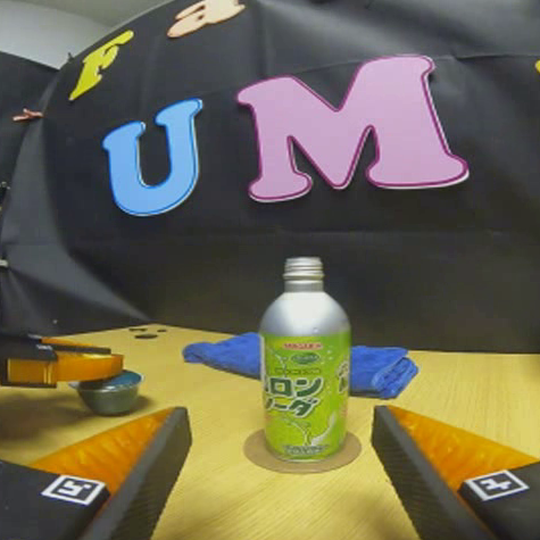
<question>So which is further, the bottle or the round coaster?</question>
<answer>the round coaster</answer>
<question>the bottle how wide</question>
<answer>approximately 6.6 cm</answer>
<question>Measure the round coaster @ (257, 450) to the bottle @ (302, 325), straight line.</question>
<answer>approximately 15.1 cm</answer>
